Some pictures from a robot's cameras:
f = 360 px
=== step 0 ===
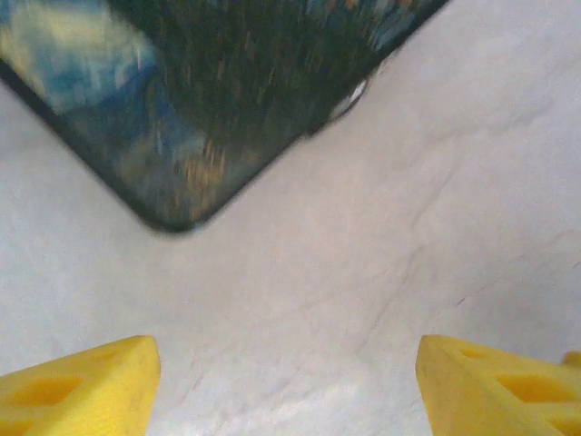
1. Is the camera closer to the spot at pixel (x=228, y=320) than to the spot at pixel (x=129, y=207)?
No.
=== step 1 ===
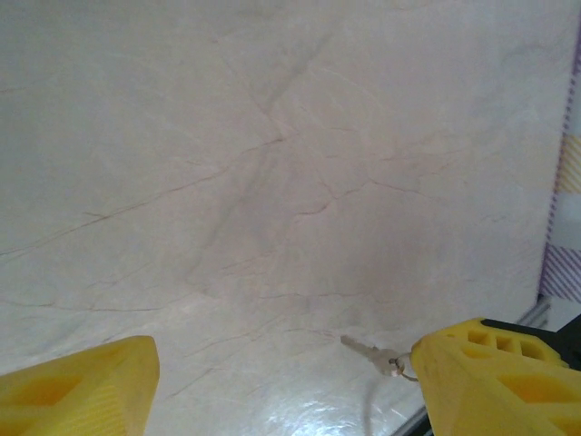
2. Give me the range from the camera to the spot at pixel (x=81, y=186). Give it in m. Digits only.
0.139
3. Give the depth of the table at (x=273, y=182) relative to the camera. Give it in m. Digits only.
0.197
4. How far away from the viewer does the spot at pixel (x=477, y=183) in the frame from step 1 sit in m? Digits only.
0.350
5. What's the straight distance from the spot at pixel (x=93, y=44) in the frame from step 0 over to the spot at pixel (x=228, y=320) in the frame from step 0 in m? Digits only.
0.150
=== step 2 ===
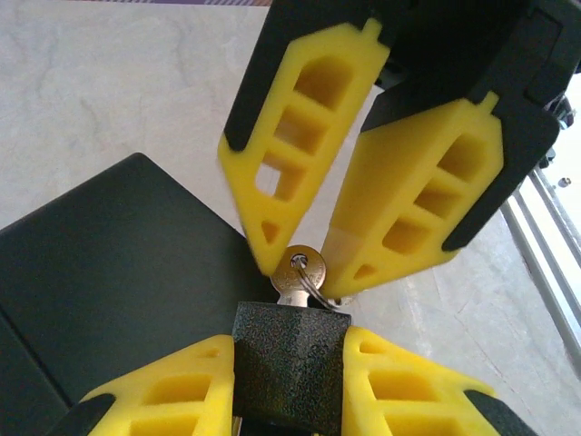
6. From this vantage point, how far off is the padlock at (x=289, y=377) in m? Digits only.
0.082
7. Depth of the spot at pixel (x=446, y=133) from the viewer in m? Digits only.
0.082
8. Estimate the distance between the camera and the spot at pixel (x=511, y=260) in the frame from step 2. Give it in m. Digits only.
0.333
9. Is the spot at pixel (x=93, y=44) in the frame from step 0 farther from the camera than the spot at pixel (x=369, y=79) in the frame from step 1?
No.
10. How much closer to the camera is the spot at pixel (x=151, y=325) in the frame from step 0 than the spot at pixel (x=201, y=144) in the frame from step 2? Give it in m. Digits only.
0.202
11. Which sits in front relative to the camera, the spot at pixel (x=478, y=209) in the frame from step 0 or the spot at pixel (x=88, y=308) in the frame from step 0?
spot at pixel (x=88, y=308) in the frame from step 0
